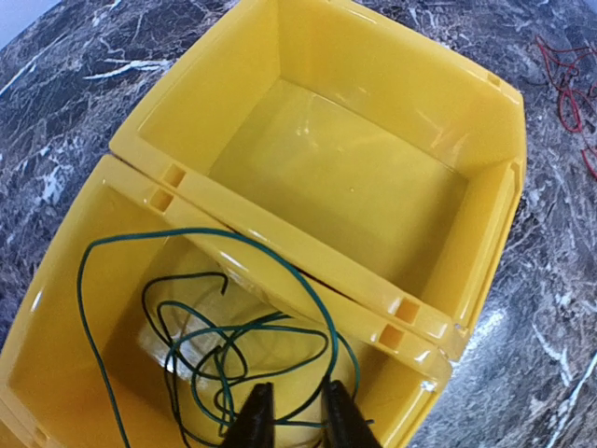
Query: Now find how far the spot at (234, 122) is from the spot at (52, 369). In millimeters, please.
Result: 165
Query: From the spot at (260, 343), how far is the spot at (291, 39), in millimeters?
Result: 167
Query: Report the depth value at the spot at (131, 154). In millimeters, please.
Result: 106
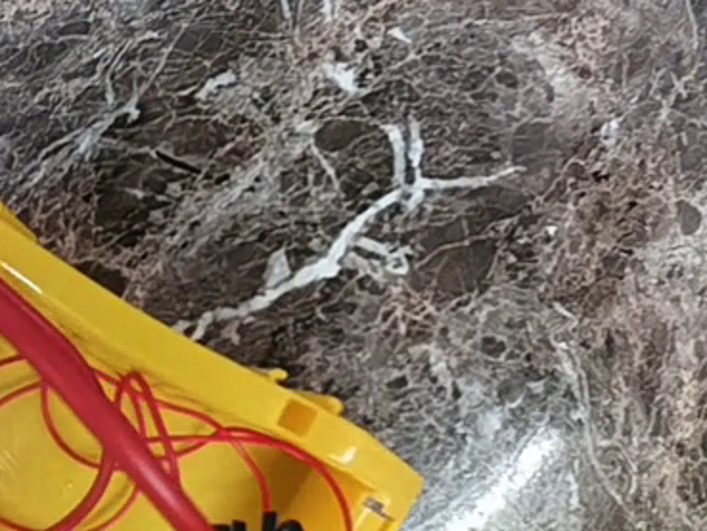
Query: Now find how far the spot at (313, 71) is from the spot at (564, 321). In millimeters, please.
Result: 135
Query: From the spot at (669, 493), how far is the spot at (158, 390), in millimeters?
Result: 218
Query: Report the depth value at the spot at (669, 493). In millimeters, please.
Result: 257
